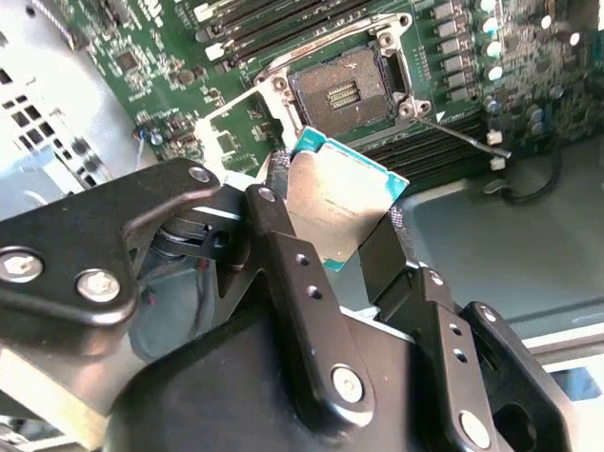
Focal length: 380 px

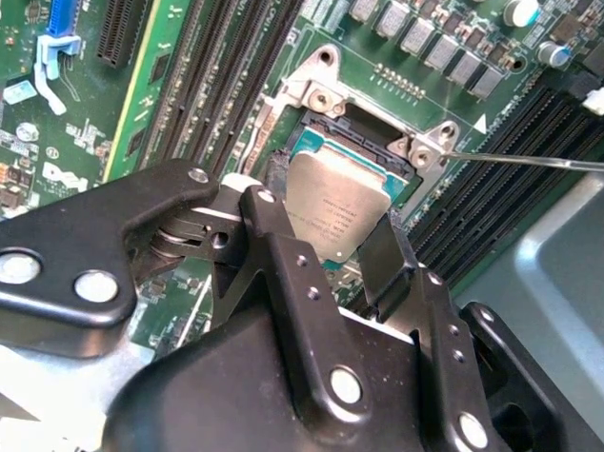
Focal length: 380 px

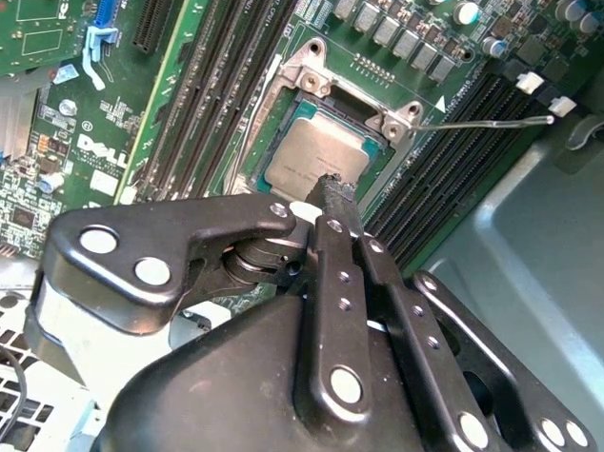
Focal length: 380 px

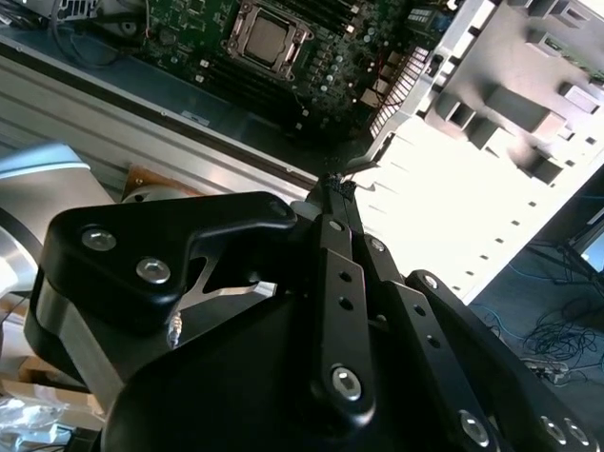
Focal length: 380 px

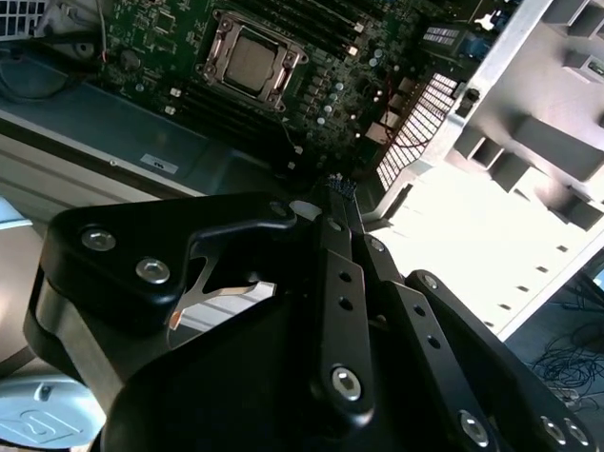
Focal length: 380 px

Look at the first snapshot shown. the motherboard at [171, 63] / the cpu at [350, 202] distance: 0.167 m
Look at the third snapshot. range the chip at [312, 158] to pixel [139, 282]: 0.134 m
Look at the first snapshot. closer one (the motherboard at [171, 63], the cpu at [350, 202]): the cpu
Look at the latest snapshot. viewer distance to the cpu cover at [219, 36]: 0.370 m
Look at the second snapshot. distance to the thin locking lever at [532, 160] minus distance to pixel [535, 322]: -0.043 m
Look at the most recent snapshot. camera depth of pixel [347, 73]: 0.391 m
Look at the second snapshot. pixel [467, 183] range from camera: 0.156 m
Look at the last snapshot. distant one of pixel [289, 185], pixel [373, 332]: pixel [289, 185]
